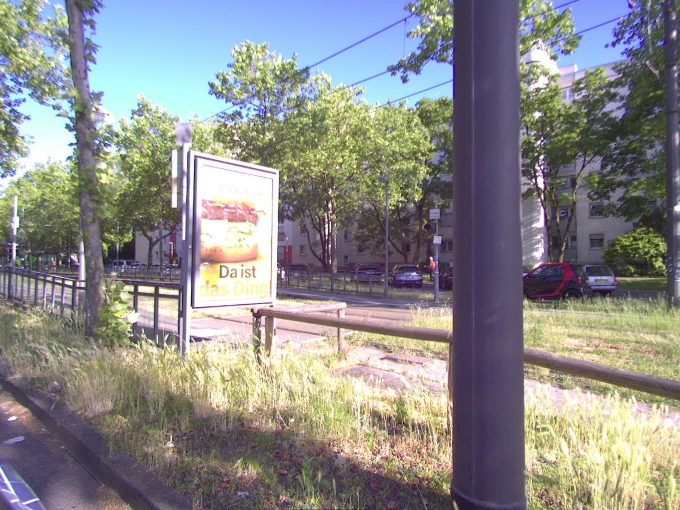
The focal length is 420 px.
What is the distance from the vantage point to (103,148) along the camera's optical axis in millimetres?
5497

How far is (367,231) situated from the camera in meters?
41.9

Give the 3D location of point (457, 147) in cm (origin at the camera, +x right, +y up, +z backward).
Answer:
(58, 52, -210)

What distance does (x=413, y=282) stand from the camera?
2589 centimetres

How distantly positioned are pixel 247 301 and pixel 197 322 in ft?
15.9

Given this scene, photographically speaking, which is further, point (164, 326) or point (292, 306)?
point (164, 326)

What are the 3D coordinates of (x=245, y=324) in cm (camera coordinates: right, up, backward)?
(-215, -154, -962)

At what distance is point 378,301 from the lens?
51.5ft

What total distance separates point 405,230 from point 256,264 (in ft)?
134

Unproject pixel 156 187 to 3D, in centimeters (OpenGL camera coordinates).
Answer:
(-1423, 508, -3255)

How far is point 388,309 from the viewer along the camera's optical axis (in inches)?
525

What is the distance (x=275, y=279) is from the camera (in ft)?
20.3

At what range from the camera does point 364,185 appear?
102 feet

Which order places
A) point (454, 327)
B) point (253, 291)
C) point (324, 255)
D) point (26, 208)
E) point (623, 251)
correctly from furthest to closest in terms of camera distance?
1. point (26, 208)
2. point (324, 255)
3. point (623, 251)
4. point (454, 327)
5. point (253, 291)

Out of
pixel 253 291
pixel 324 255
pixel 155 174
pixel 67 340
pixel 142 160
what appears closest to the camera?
pixel 253 291

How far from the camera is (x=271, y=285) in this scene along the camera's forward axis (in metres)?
6.12

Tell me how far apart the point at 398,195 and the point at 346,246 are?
23.4 metres

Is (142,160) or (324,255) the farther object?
(324,255)

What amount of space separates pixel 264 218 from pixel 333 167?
25221mm

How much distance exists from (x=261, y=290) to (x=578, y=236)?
132 feet

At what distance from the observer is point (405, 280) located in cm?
2596

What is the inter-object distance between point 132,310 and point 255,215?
2014 millimetres

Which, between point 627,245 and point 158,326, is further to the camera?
point 627,245
